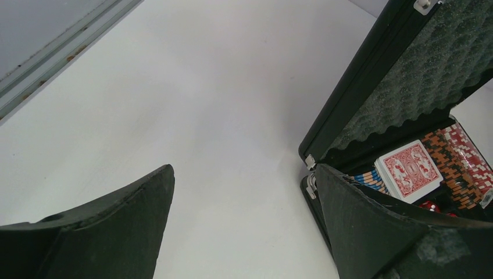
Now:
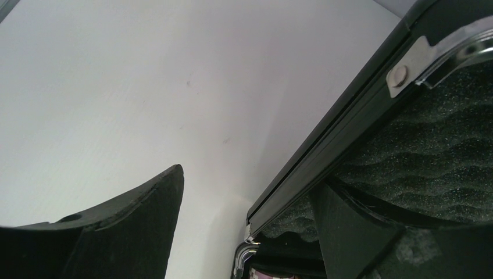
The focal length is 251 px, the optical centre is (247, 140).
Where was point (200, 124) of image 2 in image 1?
[276, 65]
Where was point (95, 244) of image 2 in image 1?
on the gripper
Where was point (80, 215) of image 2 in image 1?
on the gripper
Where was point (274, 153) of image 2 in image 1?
[324, 88]
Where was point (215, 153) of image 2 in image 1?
[288, 83]
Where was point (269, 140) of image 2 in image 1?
[320, 81]
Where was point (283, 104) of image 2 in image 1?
[326, 61]
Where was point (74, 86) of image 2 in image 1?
[195, 33]
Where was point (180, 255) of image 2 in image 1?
[271, 144]
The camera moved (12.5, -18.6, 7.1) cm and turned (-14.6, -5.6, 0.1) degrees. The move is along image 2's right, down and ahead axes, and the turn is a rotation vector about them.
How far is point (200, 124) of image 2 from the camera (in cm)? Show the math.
Same point in image 1: (276, 65)
Lens distortion: small
With the camera's turn undone = (276, 65) rotated by (14.6, 5.6, -0.1) degrees = (306, -15)
Shift in y = -15 − 124 = -139 px
Pixels from centre = -15 − 140 = -155 px
Depth = (focal length × move down − pixels from centre × move ahead) ÷ shift = (251 × (-18.6) − (-155) × 7.1) ÷ (-139) = (-4668.6 − (-1100.5)) ÷ (-139) = -3568.1 ÷ (-139) = 25.7 cm
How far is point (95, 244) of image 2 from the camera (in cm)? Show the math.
Same point in image 1: it moves with the camera, so can't triangulate
Estimated depth ≈ 6.3 cm
